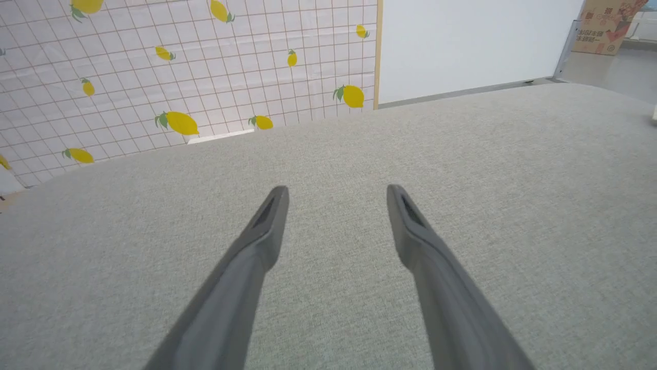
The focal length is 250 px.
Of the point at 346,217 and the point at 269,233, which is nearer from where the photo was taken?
the point at 269,233

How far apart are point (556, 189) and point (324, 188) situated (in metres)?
0.221

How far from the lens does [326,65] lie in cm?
82.3

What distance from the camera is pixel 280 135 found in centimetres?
36.6

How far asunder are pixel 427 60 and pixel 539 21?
61.0 centimetres

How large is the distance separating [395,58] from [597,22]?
81.00 inches

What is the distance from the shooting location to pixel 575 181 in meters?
0.238

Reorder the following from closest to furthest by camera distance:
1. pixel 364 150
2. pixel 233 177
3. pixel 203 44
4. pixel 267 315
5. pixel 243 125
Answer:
pixel 267 315, pixel 233 177, pixel 364 150, pixel 203 44, pixel 243 125

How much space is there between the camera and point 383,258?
18.6 cm

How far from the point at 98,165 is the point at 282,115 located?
0.593 meters

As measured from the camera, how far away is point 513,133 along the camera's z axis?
31.7 centimetres

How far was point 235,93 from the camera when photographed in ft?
2.608

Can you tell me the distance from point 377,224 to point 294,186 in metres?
0.094

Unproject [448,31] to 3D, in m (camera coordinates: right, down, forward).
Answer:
(0.512, -0.616, 1.057)

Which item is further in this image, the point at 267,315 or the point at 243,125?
the point at 243,125

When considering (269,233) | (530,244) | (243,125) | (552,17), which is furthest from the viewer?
(552,17)

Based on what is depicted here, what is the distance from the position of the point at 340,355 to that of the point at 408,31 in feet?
3.787

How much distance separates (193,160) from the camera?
0.324m

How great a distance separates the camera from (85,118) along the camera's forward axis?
0.713 metres

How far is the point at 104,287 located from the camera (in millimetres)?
182

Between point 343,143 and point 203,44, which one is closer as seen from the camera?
point 343,143

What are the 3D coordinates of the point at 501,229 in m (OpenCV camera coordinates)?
(0.140, 0.044, 0.200)

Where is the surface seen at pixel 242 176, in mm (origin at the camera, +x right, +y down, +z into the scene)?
(-96, 0, 279)
